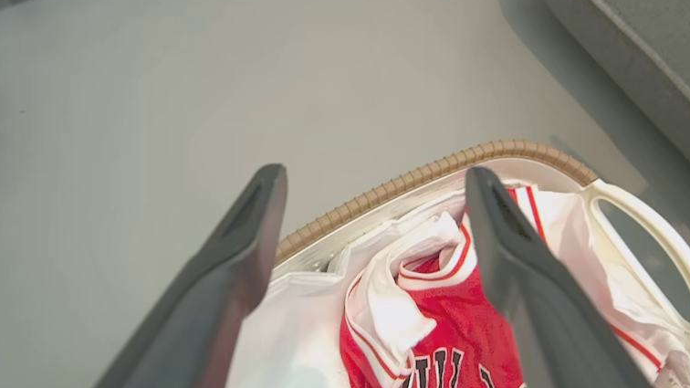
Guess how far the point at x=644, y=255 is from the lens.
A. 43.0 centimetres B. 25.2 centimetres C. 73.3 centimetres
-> A. 43.0 centimetres
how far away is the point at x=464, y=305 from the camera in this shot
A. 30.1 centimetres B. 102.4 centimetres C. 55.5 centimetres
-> A. 30.1 centimetres
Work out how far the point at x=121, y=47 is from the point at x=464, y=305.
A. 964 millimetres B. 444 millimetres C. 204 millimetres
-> B. 444 millimetres
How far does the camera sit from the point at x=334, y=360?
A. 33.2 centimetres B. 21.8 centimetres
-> A. 33.2 centimetres
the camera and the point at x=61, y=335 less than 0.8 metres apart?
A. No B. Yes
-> B. Yes
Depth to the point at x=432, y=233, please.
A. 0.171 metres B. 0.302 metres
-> B. 0.302 metres
